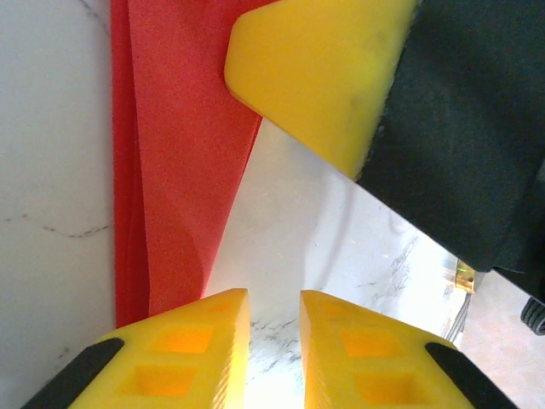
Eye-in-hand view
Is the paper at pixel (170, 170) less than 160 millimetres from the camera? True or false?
true
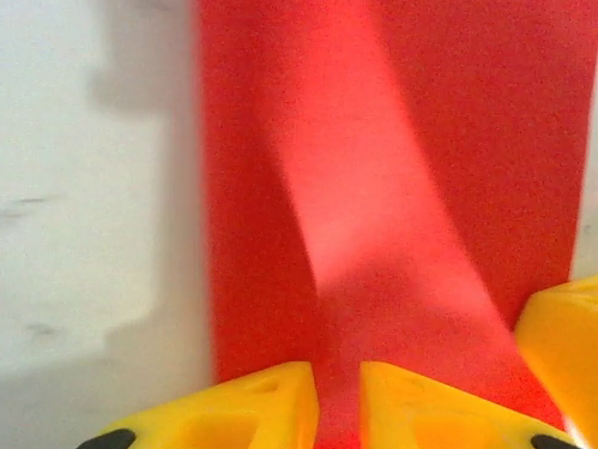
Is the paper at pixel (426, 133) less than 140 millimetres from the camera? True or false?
true
